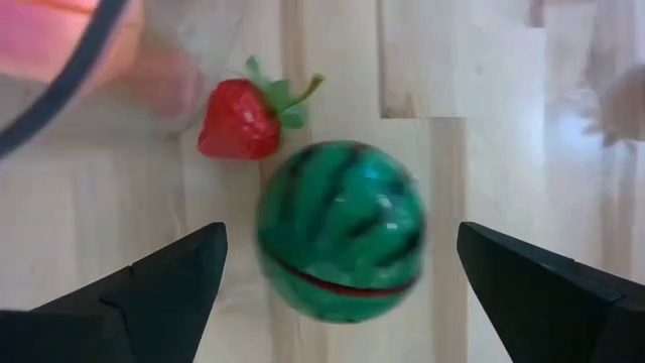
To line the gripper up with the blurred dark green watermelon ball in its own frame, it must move 0.006 meters up.
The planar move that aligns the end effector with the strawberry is 0.038 meters left and 0.035 meters up.
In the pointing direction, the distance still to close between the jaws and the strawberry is 0.020 meters.
